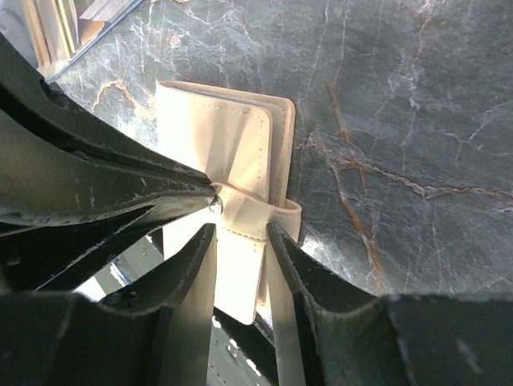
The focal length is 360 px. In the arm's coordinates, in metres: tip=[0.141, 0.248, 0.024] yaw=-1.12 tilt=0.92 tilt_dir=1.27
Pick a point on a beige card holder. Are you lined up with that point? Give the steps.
Beige card holder: at (225, 129)
Going straight down, the gripper lands at: (252, 225)
Gap right in the image ≈ -0.015 m
Gap up in the image ≈ 0.040 m
Image right, in the arm's axes = (cos(yaw), sin(yaw)) = (cos(-1.12), sin(-1.12)) = (0.436, -0.900)
Image up, in the arm's axes = (-sin(yaw), cos(yaw)) = (0.900, 0.436)
Move = gap right × image right + gap up × image up = -0.015 × (0.436, -0.900) + 0.040 × (0.900, 0.436) = (0.029, 0.031) m
Target = tip + move = (0.141, 0.248) + (0.029, 0.031) = (0.170, 0.279) m
Distance to move = √(0.029² + 0.031²) = 0.042 m
Lined up (within 0.02 m)? 0.042 ≥ 0.02, so no
